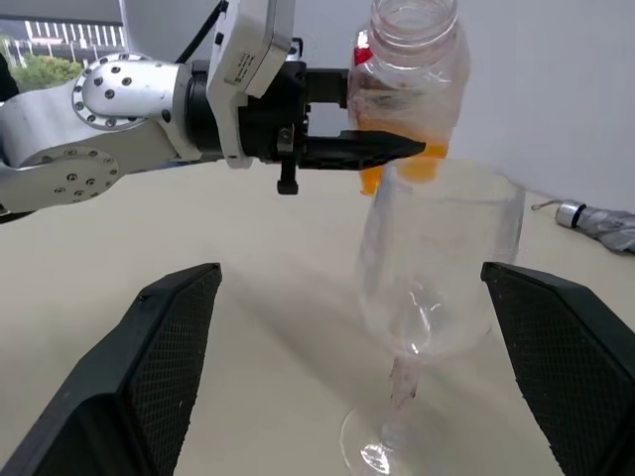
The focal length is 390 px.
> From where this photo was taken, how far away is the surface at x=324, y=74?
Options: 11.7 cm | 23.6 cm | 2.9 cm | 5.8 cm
23.6 cm
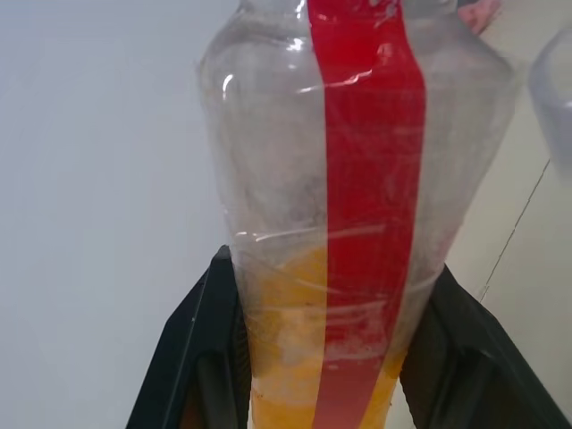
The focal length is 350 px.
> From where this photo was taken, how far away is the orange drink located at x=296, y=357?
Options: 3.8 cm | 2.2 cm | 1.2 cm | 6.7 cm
6.7 cm
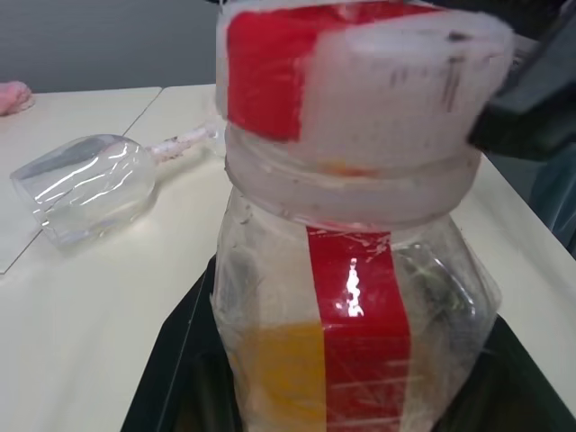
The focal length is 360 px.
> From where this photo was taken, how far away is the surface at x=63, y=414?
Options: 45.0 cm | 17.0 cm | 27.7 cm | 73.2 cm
17.0 cm
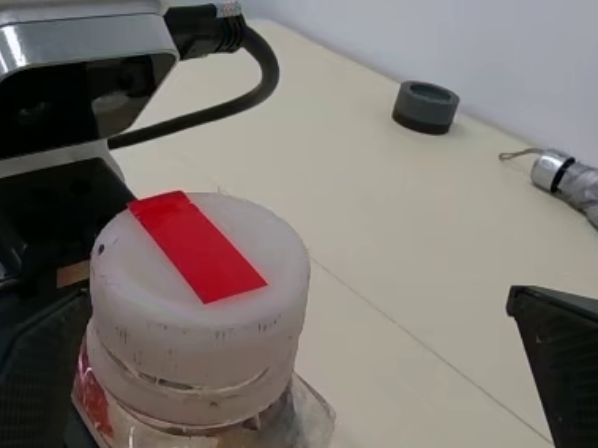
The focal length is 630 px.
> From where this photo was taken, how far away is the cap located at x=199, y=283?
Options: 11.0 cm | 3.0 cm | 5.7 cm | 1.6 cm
11.0 cm
